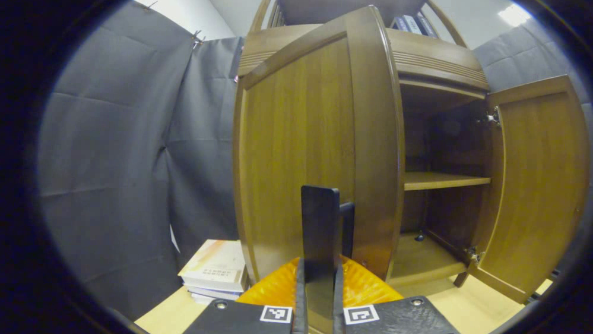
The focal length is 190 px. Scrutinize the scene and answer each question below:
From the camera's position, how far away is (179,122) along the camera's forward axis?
0.66 m

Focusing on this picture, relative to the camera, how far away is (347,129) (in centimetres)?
12.8

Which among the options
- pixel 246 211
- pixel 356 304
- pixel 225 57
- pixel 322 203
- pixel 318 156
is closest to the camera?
pixel 356 304

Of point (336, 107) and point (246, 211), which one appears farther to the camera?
point (246, 211)

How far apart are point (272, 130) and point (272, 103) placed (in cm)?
3.4

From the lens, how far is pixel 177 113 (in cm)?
65.6

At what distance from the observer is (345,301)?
0.07m

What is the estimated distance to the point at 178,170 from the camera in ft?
2.23

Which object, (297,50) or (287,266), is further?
(297,50)

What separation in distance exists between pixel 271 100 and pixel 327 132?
0.09m

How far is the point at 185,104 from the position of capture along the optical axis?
65.8cm

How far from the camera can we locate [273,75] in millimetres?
190

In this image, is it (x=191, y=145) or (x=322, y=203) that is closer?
(x=322, y=203)

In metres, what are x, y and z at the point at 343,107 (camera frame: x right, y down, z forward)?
(0.034, -0.049, 0.129)

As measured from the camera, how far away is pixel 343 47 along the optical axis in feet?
0.41

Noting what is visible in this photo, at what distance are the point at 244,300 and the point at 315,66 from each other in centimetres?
20.0

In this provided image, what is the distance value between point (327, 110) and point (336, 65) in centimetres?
4.6

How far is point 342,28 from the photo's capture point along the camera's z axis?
11.9 cm

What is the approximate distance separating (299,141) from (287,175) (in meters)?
0.04

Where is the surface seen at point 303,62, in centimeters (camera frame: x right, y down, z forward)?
(0.4, -11.4, 15.8)

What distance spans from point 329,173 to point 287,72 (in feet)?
0.42

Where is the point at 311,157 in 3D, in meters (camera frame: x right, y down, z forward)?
(0.012, -0.009, 0.154)

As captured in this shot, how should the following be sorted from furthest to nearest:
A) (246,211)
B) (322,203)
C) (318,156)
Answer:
(246,211) > (318,156) > (322,203)
